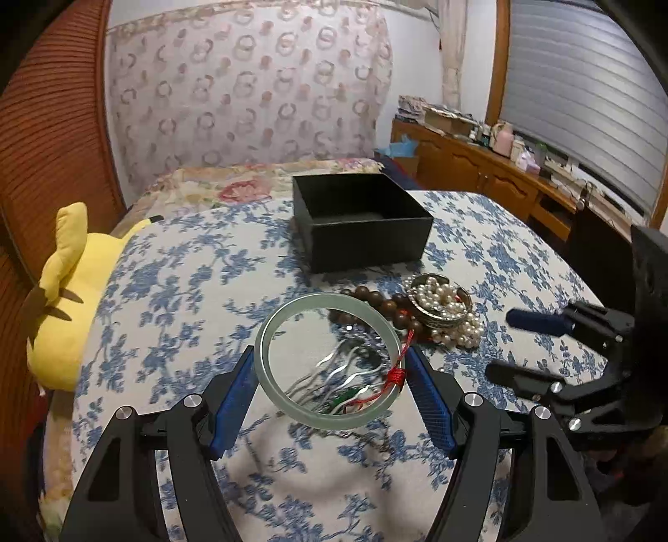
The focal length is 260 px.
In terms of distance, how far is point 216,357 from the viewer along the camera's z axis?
179 millimetres

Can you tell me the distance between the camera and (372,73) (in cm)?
158.5

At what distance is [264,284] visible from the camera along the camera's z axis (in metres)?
0.241

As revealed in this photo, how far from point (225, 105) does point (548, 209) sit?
224.7 centimetres

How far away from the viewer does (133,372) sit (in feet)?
0.510

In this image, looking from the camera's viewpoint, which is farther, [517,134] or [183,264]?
[517,134]

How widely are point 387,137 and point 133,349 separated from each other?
8.129 ft

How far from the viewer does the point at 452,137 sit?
1453 mm

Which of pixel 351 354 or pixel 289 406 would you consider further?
pixel 351 354

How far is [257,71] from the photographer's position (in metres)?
1.376

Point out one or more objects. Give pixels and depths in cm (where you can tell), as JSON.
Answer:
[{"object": "red cord", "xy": [397, 375]}, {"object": "yellow plush toy", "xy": [67, 284]}, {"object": "pale green bangle", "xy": [267, 329]}, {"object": "wooden cabinet", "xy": [480, 167], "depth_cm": 128.5}, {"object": "open black box", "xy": [372, 246], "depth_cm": 24.8}, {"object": "blue-flowered cloth", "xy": [175, 300], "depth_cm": 21.7}]

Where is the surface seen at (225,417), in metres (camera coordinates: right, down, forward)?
(-0.035, 0.043, 0.069)

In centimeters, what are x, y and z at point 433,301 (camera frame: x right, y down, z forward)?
(8.6, 1.5, 21.1)

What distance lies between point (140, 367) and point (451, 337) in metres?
0.263

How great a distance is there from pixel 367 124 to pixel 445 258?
212.2 centimetres

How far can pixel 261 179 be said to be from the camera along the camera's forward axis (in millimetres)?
1177

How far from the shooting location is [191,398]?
0.231 ft
